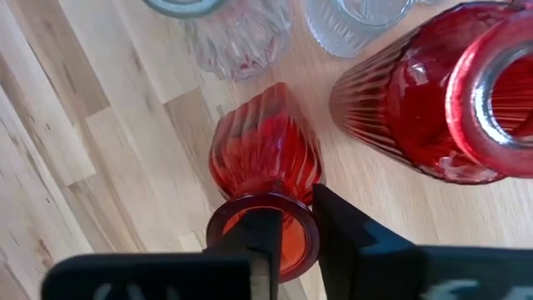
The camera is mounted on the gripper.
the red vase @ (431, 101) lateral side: Right
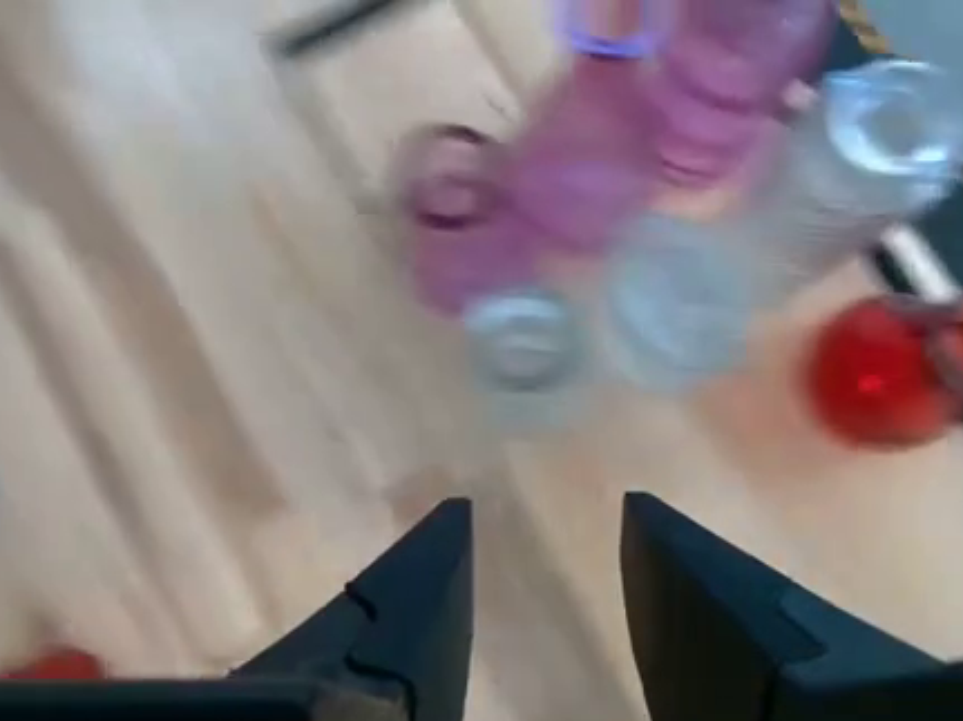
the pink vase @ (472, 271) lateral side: Left
